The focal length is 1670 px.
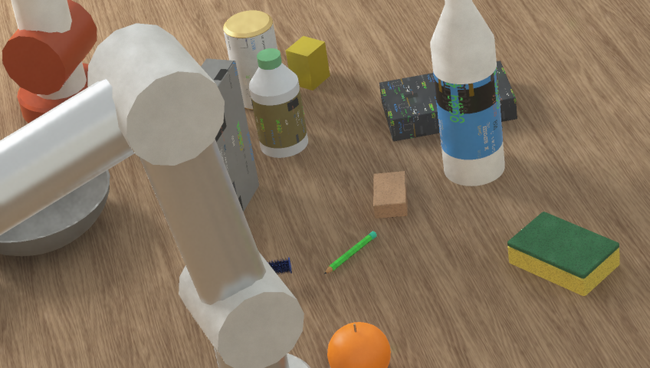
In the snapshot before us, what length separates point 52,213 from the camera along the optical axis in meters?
2.11

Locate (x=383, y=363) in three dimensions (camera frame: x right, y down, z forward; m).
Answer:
(0.062, 0.190, 1.766)

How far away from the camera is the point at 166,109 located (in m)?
1.47

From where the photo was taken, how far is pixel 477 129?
6.567ft

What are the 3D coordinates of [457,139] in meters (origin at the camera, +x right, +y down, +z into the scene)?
(0.160, -0.054, 2.013)

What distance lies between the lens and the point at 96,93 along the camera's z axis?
58.67 inches

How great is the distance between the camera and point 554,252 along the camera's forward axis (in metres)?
1.88

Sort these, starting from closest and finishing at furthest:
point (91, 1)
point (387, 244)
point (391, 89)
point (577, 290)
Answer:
point (577, 290), point (387, 244), point (391, 89), point (91, 1)

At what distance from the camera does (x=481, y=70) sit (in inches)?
77.02

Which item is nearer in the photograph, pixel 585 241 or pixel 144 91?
pixel 144 91

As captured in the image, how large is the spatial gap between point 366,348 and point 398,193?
0.32 m

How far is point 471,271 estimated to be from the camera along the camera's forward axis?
192.0 cm

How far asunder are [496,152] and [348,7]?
49.1 centimetres

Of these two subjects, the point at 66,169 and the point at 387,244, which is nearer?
the point at 66,169

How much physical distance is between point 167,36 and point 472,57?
0.52 meters

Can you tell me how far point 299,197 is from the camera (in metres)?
2.08

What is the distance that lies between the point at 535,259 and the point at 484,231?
0.11 m
